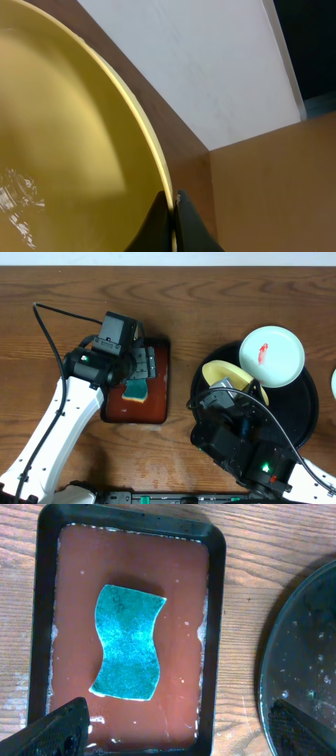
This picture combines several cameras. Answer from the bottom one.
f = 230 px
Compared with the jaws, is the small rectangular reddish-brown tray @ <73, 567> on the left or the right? Left
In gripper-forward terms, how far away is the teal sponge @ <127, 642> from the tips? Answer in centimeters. About 14.0 centimeters
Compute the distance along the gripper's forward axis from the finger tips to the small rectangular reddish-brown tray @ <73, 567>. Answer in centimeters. About 18.2 centimeters
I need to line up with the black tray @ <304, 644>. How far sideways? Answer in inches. 6.8 inches right
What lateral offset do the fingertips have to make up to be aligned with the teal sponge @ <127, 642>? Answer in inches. 2.1 inches left
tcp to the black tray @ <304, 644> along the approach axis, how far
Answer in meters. About 0.199 meters
